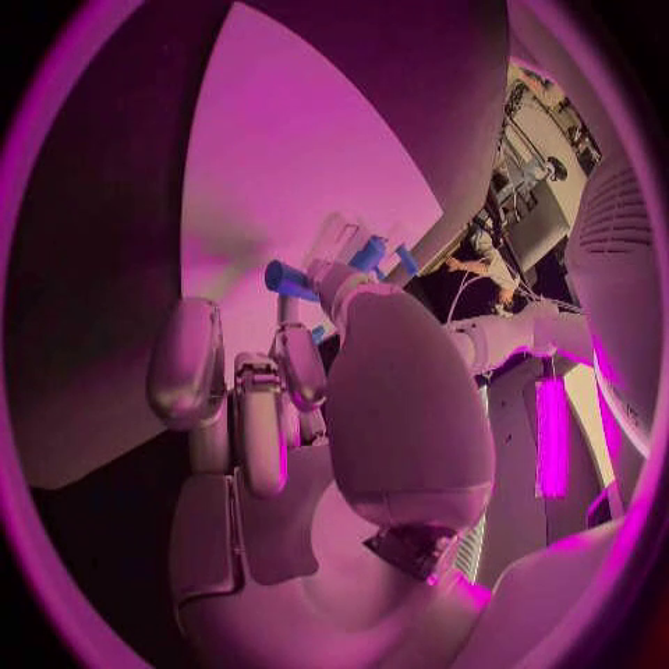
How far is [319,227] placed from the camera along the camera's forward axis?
14.1 cm

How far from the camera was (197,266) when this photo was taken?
94 millimetres

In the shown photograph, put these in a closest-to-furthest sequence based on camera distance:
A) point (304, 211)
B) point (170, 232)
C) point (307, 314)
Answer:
point (170, 232), point (304, 211), point (307, 314)

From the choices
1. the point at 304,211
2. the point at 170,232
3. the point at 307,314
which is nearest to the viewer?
the point at 170,232

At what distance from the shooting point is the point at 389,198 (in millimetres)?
162

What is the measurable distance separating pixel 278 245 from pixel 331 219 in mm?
47

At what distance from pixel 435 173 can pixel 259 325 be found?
0.249 meters

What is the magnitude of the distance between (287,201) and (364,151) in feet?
0.192

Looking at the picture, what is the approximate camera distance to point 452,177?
0.649 feet

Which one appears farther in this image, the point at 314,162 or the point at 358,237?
the point at 358,237

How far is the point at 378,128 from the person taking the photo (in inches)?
3.57

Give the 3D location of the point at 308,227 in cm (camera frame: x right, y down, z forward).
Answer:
(-1.7, -6.4, 13.3)

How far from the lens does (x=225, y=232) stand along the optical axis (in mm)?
91

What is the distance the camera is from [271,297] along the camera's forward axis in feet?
0.584

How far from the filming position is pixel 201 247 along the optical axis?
87 millimetres

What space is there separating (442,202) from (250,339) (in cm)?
33.7

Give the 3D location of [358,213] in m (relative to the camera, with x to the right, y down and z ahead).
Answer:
(0.026, -0.087, 0.156)

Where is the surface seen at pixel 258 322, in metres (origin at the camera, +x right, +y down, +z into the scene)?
(-0.079, -0.009, 0.196)

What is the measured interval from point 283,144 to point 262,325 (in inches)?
6.27

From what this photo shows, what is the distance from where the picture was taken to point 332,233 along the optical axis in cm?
14.7

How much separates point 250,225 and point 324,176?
0.052 meters

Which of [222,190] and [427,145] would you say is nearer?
[222,190]

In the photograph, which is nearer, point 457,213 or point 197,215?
point 197,215
